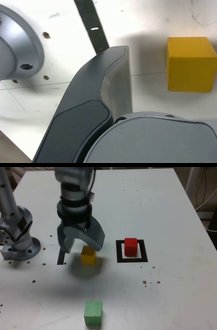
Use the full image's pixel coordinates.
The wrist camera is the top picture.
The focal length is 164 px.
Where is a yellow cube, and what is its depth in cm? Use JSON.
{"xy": [191, 64], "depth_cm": 14.0}
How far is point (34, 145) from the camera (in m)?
0.36
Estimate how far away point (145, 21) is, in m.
0.17
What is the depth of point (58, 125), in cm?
6.6
